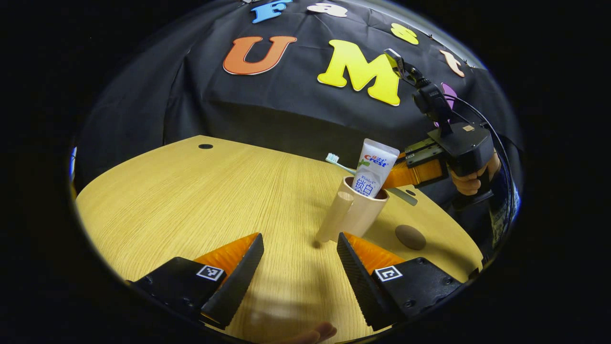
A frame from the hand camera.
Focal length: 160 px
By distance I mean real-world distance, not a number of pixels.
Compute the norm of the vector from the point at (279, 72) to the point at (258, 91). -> The vector from the point at (279, 72) to the point at (258, 91) has a length of 11.1 centimeters.
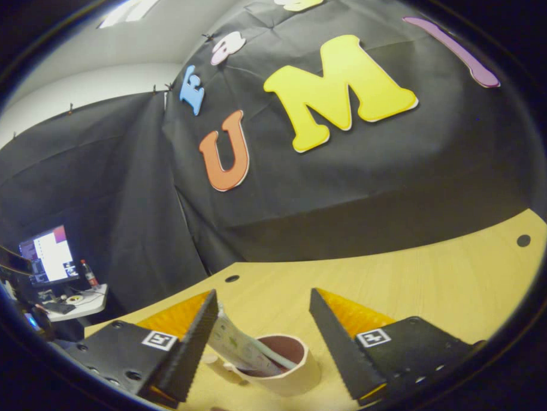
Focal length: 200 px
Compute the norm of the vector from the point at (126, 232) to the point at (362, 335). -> The vector from the point at (126, 232) to the point at (362, 335) has a length of 117.9 centimeters.
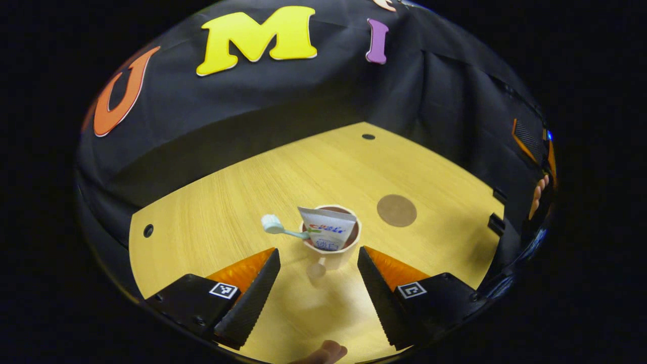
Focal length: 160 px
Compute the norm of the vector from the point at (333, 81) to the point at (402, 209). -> The vector from the point at (333, 81) to the point at (402, 209) has a length of 47.6 centimeters.
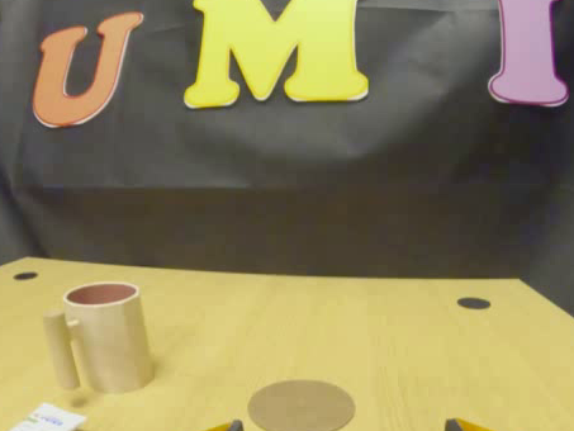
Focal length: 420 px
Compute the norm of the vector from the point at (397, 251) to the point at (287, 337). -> The vector from the point at (397, 251) to the point at (287, 337) has a length of 34.4 centimeters.
